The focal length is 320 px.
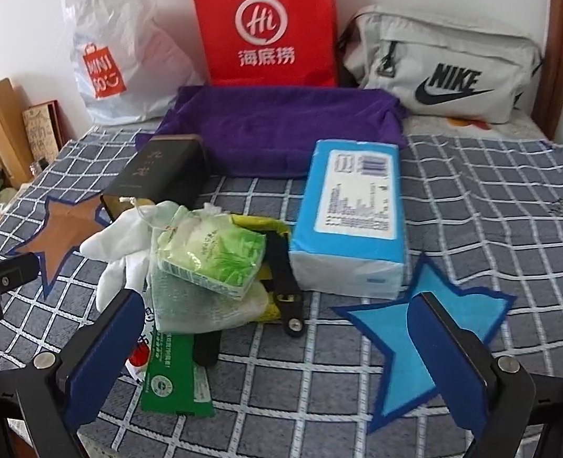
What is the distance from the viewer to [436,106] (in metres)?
0.468

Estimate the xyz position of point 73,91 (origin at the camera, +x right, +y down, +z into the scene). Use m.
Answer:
(-0.580, -0.368, 0.705)

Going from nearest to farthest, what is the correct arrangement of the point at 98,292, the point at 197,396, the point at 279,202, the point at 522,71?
the point at 197,396 → the point at 98,292 → the point at 279,202 → the point at 522,71

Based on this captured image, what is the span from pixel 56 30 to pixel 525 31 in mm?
1128

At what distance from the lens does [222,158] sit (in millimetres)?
388

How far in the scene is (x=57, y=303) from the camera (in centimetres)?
27.8

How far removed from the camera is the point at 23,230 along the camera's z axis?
1.187 feet

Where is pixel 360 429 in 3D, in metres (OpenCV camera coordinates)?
(0.055, 0.140, 0.190)

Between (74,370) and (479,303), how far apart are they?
28.5 centimetres

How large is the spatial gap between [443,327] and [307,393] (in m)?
0.161

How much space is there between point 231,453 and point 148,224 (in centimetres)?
19.8

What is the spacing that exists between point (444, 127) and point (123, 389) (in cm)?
55.1

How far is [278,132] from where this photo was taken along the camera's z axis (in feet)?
1.538

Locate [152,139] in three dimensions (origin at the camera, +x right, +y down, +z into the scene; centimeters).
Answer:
(-16.3, -11.0, 37.7)

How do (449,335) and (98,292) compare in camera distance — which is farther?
(98,292)

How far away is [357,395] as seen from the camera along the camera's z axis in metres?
0.210

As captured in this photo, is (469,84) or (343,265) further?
(469,84)

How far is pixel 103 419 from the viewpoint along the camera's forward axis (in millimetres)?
197

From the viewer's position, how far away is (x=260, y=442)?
19.1 cm

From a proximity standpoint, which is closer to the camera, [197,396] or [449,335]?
[449,335]

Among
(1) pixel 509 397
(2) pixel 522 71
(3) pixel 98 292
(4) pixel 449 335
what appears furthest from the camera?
(2) pixel 522 71

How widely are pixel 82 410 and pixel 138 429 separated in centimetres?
17.7

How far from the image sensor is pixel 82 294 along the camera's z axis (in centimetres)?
28.5
